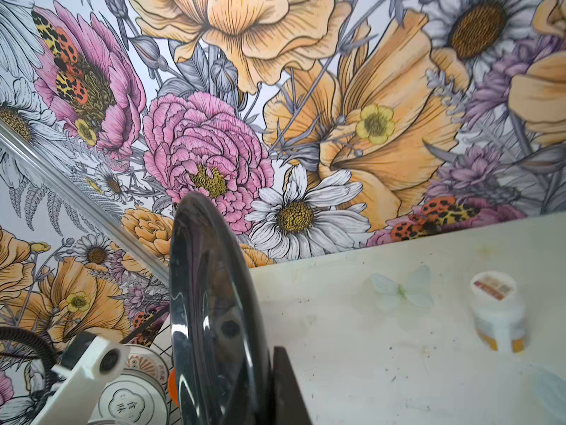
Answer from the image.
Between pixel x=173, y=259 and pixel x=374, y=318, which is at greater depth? Pixel x=374, y=318
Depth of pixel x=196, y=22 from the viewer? ~15.2 in
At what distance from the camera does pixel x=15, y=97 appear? ~22.2 in
